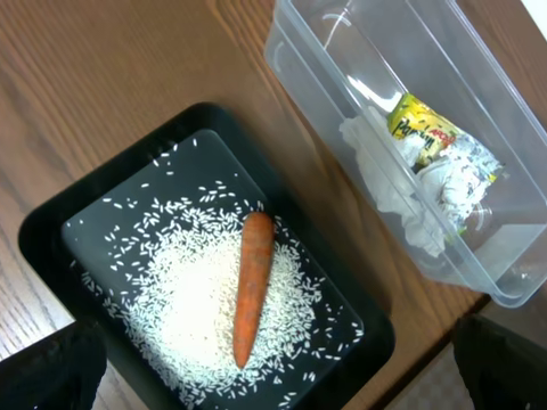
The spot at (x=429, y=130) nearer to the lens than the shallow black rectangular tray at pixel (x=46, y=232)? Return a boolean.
false

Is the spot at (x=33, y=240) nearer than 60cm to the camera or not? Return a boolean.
true

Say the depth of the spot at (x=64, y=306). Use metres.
0.276m

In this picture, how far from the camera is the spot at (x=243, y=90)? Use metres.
0.353m

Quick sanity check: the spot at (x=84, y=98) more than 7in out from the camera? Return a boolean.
true

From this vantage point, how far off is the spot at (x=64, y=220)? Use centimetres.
29.9cm

